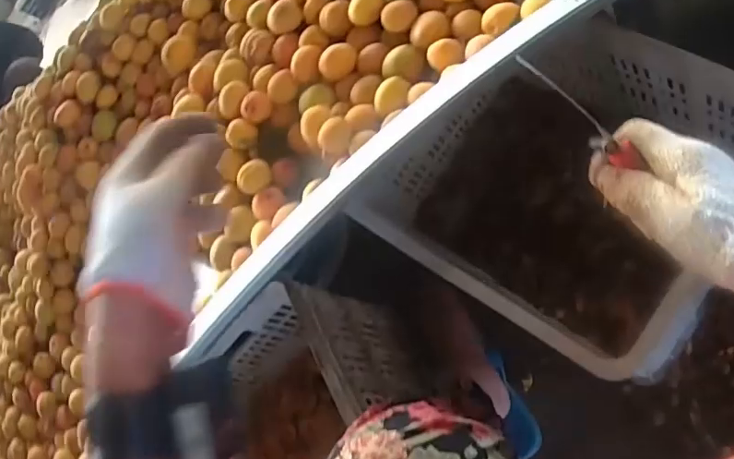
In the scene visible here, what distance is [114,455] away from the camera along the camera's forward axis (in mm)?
256

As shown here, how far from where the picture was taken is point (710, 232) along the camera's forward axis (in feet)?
0.812

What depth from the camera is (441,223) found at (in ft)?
3.076

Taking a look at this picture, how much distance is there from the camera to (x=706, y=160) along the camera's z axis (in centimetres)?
26.3

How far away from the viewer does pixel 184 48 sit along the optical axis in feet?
2.407

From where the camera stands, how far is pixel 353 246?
1.106 m

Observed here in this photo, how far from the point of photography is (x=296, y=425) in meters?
0.915
